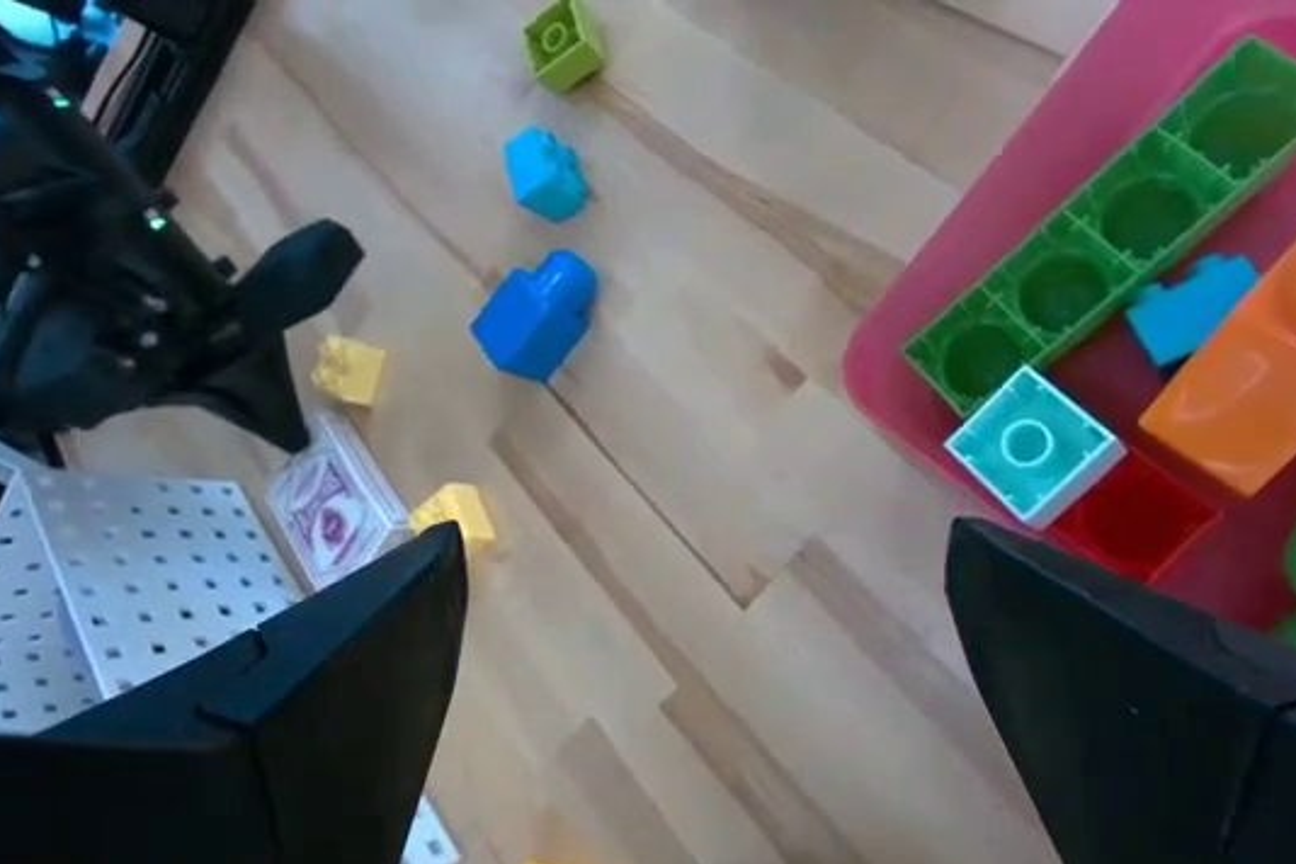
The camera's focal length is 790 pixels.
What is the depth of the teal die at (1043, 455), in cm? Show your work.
Actual size ≈ 3.5 cm
Endpoints: (986, 400), (1082, 493)
Size in pixels = √((1082 - 986)² + (493 - 400)²) = 134 px
Distance = focal length × actual size / size in pixels = 790 × 3.5 / 134 = 20.6 cm
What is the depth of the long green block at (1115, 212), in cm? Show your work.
Actual size ≈ 3.4 cm
Endpoints: (1088, 182), (1166, 268)
Size in pixels = √((1166 - 1088)² + (268 - 182)²) = 116 px
Distance = focal length × actual size / size in pixels = 790 × 3.4 / 116 = 23.2 cm
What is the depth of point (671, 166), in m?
0.362
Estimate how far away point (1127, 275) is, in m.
0.230
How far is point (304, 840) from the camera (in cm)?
6.5
